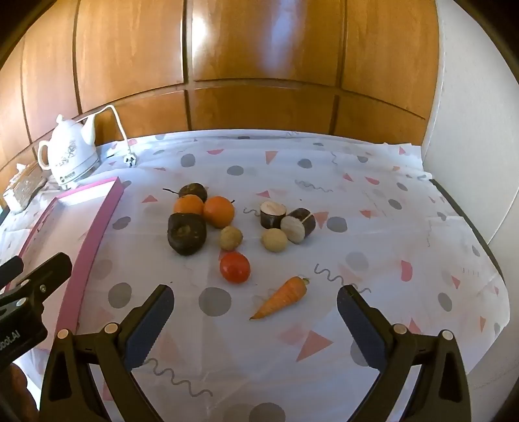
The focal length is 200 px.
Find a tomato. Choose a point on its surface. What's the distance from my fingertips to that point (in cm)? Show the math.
Where the fingertips would meet: at (256, 281), depth ≈ 12.9 cm
Tomato: at (235, 267), depth ≈ 18.3 cm
Ahead = object depth − fingertip depth = 18.3 − 12.9 = 5.4 cm
Right of the fingertips ≈ -1.9 cm
Down from the fingertips ≈ 0.2 cm
Distance = √(ahead² + right² + down²) = √(5.4² + (-1.9)² + 0.2²) = 5.7 cm
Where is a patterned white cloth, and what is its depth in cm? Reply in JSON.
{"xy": [386, 235], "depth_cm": 24.7}
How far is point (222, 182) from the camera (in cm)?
32.8
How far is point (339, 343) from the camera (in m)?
0.141
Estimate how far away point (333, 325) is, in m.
0.156
